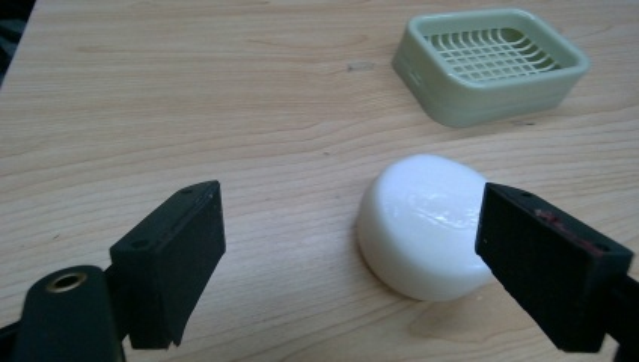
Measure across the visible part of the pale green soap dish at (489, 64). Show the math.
Actual size ≈ 13.1 cm
Opposite edges: (397, 75), (586, 58)
Size in pixels = √((586 − 397)² + (75 − 58)²) = 190 px
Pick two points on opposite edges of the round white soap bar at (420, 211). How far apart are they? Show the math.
Actual size ≈ 6.4 cm
Opposite edges: (416, 156), (427, 300)
Size in pixels = √((427 − 416)² + (300 − 156)²) = 144 px
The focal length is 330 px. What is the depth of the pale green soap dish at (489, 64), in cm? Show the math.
Depth = focal length × actual size ÷ size in pixels = 330 × 13.1 ÷ 190 = 22.8 cm
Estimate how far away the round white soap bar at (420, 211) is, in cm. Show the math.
Depth = focal length × actual size ÷ size in pixels = 330 × 6.4 ÷ 144 = 14.7 cm
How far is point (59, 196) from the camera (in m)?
0.163
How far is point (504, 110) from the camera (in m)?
0.225
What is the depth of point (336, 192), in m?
0.183
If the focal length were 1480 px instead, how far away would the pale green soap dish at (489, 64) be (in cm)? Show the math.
Depth = focal length × actual size ÷ size in pixels = 1480 × 13.1 ÷ 190 = 102.0 cm
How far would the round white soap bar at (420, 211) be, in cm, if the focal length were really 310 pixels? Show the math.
Depth = focal length × actual size ÷ size in pixels = 310 × 6.4 ÷ 144 = 13.8 cm
